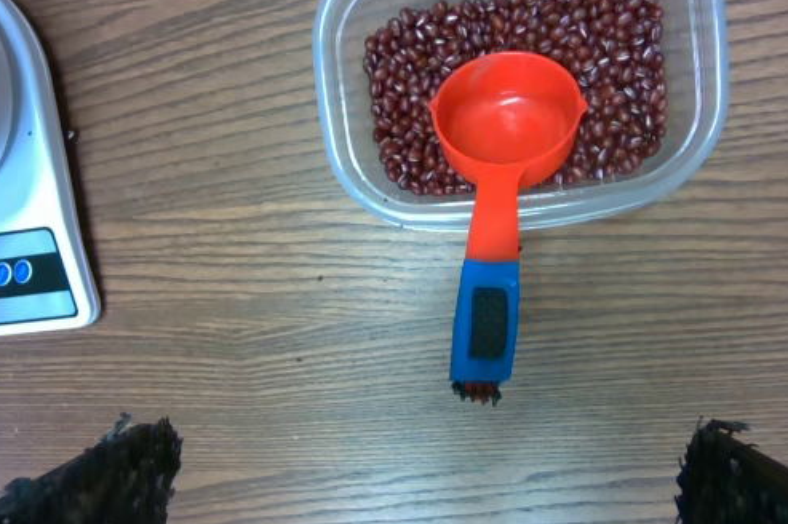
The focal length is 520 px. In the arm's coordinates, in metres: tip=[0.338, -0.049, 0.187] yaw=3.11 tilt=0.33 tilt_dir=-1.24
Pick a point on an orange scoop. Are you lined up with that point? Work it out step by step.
Orange scoop: pixel (491, 218)
Going straight down, the gripper lands at: (468, 326)
Gap right in the image ≈ 0.008 m
Gap up in the image ≈ 0.039 m
Image right, in the arm's axes = (cos(yaw), sin(yaw)) = (cos(3.11), sin(3.11)) = (-1.000, 0.032)
Image up, in the arm's axes = (-sin(yaw), cos(yaw)) = (-0.032, -1.000)
Move = gap right * image right + gap up * image up = 0.008 * (-1.000, 0.032) + 0.039 * (-0.032, -1.000) = (-0.009, -0.039) m
Target = tip + move = (0.338, -0.049) + (-0.009, -0.039) = (0.329, -0.088) m
Distance to move = sqrt((-0.009)^2 + (-0.039)^2) = 0.040 m
Lined up (within 0.02 m)? 0.040 >= 0.02, so no
